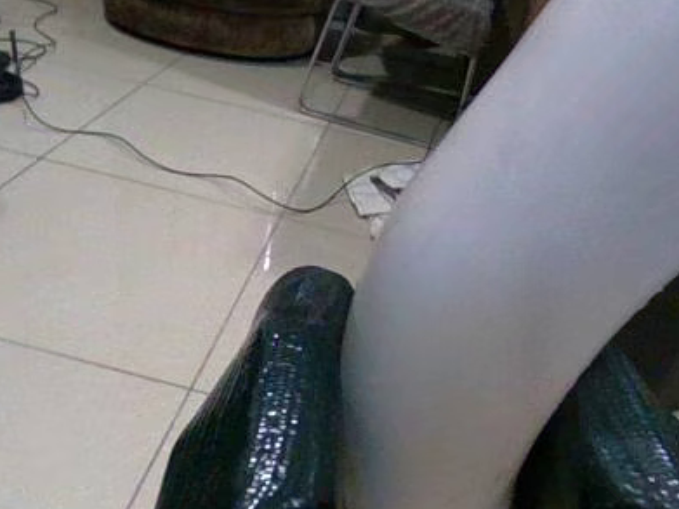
[request] camera to pixel x=139, y=416 distance pls
No need to be exact. Spell it out.
[reply] Ninety-one centimetres.
[request] If I'm looking through this camera, how far away is pixel x=61, y=341? No need to be exact. Spell it out.
[reply] Ninety-nine centimetres.
[request] What's the depth of pixel x=332, y=320 in this frame? No need to be exact. Spell it out.
[reply] Eight centimetres.
[request] Q: distance between pixel x=433, y=370 and pixel x=139, y=416? No need to be exact. Spell it out.
[reply] Ninety centimetres.
[request] What's the camera depth reading for pixel x=296, y=403? No need to be exact. Spell it out.
[reply] Six centimetres.
[request] what is distance of pixel x=497, y=464 to the camera
No need to be exact. Spell it out.
[reply] Seven centimetres.
[request] quick q: pixel x=433, y=370 under 4 centimetres from the cam? Reply YES or NO.
[reply] NO.
